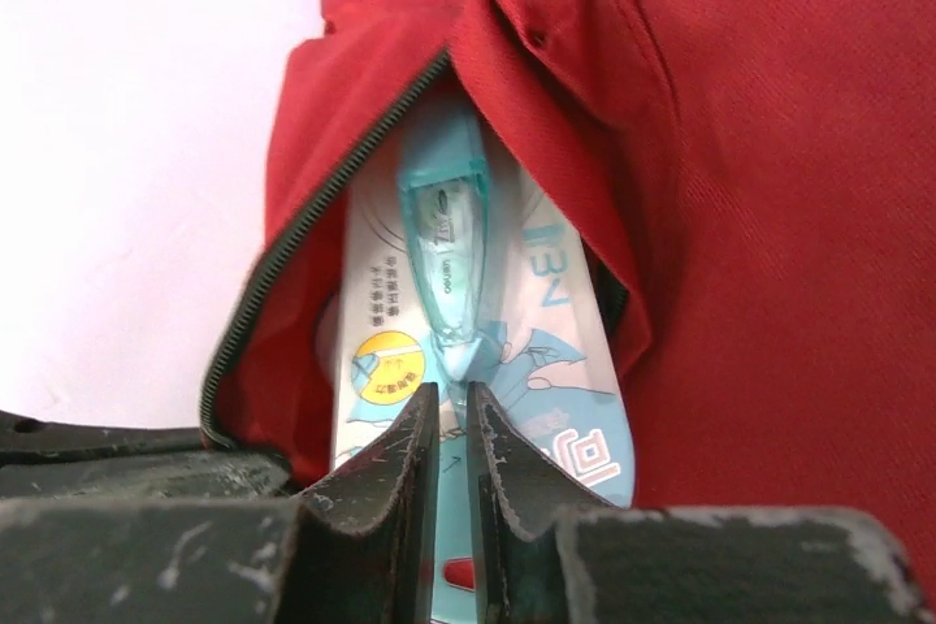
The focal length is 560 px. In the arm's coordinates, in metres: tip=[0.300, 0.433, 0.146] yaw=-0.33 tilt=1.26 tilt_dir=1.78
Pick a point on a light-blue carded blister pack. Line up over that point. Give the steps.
Light-blue carded blister pack: at (467, 298)
Spot straight below the gripper: (454, 393)
Gap right in the image ~ 0.003 m
Gap up in the image ~ 0.024 m
Image right, in the arm's axes = (cos(yaw), sin(yaw)) = (cos(-0.33), sin(-0.33)) = (0.946, -0.324)
Image up, in the arm's axes = (-sin(yaw), cos(yaw)) = (0.324, 0.946)
Move = gap right * image right + gap up * image up = 0.003 * (0.946, -0.324) + 0.024 * (0.324, 0.946) = (0.011, 0.022) m
Target = tip + move = (0.300, 0.433) + (0.011, 0.022) = (0.311, 0.455) m
Length of the move = sqrt(0.011**2 + 0.022**2) = 0.025 m
Already lined up (within 0.02 m)? 0.025 >= 0.02, so no
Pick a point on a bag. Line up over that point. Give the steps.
Bag: at (770, 146)
Spot straight below the gripper: (454, 393)
Gap right in the image ~ 0.066 m
Gap up in the image ~ 0.054 m
Image right, in the arm's axes = (cos(yaw), sin(yaw)) = (cos(-0.33), sin(-0.33)) = (0.946, -0.324)
Image up, in the arm's axes = (-sin(yaw), cos(yaw)) = (0.324, 0.946)
Move = gap right * image right + gap up * image up = 0.066 * (0.946, -0.324) + 0.054 * (0.324, 0.946) = (0.080, 0.030) m
Target = tip + move = (0.300, 0.433) + (0.080, 0.030) = (0.380, 0.463) m
Length of the move = sqrt(0.080**2 + 0.030**2) = 0.085 m
Already lined up (within 0.02 m)? 0.085 >= 0.02, so no
